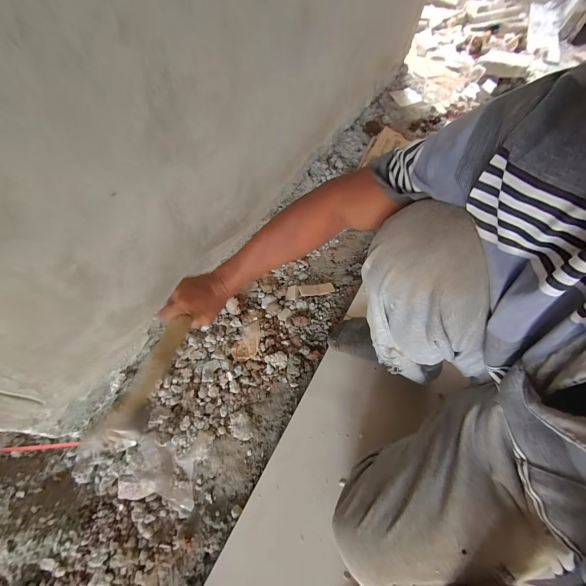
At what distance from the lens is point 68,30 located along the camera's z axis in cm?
23.6

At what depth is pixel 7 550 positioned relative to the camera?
1.389 feet

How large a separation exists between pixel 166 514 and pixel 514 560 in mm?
513

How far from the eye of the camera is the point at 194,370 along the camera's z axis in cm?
57.4

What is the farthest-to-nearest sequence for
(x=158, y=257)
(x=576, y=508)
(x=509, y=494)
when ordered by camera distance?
1. (x=158, y=257)
2. (x=509, y=494)
3. (x=576, y=508)

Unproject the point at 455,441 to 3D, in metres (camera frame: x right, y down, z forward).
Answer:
(0.220, 0.202, 0.352)

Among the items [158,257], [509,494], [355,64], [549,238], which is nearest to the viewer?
[549,238]

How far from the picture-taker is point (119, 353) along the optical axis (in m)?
0.486

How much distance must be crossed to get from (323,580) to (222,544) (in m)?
0.168

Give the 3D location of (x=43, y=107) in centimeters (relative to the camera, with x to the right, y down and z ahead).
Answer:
(-23.2, -17.3, 24.2)

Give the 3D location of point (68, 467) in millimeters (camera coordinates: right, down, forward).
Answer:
(-425, 331, 493)

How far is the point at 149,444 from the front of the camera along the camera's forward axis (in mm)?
495

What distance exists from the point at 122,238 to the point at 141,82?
19.5 centimetres

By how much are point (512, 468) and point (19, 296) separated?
1.960 feet

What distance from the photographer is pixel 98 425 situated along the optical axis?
523 mm

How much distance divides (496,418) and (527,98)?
319 millimetres

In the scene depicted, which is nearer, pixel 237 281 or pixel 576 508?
pixel 576 508

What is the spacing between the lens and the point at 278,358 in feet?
1.926

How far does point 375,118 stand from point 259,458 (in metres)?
1.405

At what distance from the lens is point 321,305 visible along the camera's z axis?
0.684 m

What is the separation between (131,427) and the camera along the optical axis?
0.514 metres

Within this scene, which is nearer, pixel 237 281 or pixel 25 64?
pixel 25 64
